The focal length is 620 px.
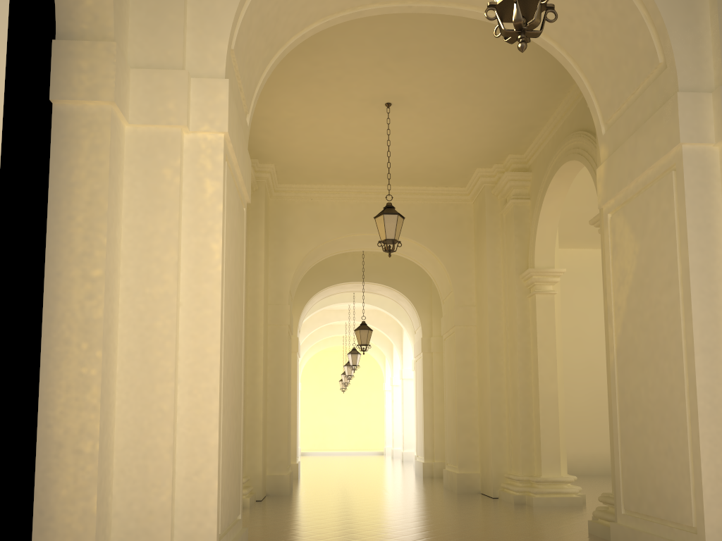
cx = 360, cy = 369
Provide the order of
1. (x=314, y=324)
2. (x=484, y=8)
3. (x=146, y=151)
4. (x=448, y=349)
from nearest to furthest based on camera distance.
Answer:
(x=146, y=151), (x=484, y=8), (x=448, y=349), (x=314, y=324)

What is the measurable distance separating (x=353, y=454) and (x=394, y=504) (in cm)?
2346

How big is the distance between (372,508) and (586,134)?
680 cm

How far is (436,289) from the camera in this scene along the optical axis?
17.9 m

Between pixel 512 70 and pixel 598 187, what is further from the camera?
pixel 512 70

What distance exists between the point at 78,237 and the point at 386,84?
674 cm

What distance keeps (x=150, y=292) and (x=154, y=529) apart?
5.48 ft

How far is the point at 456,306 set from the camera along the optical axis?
43.8 feet

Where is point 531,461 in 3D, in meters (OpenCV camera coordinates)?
(3.13, 1.71, 11.37)

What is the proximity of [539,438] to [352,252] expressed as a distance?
893cm

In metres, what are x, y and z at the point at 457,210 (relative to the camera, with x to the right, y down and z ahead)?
(2.14, -3.48, 13.61)

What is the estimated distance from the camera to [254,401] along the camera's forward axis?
11.9 metres

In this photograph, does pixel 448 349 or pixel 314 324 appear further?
pixel 314 324

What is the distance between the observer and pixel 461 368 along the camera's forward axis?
13264 mm

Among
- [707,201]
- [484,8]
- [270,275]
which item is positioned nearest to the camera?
[707,201]

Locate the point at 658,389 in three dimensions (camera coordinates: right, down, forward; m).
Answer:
(2.53, 0.18, 5.26)

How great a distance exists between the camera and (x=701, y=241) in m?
4.84

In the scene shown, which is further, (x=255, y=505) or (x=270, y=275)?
(x=270, y=275)

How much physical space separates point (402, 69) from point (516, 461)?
7.05m

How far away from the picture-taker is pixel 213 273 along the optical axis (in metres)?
4.58

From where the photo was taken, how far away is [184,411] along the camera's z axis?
4.47m

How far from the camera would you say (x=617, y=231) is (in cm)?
599

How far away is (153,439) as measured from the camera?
4.34 metres
